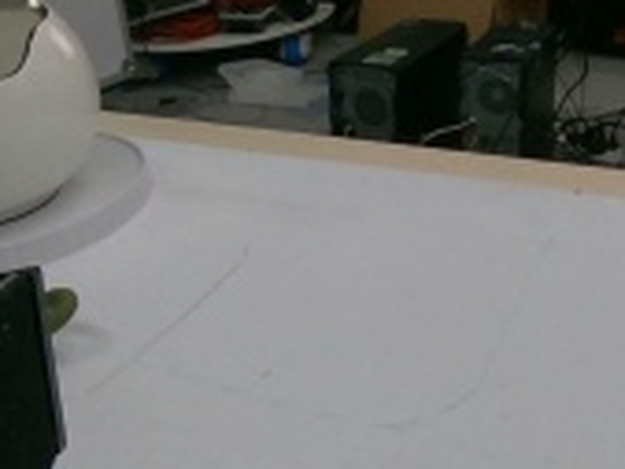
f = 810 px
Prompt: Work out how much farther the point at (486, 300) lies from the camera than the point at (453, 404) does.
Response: About 5 cm.

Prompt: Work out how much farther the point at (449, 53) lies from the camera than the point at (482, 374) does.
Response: About 154 cm.

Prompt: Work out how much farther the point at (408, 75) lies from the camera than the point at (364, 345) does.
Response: About 138 cm.

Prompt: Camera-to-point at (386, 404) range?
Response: About 28 cm.

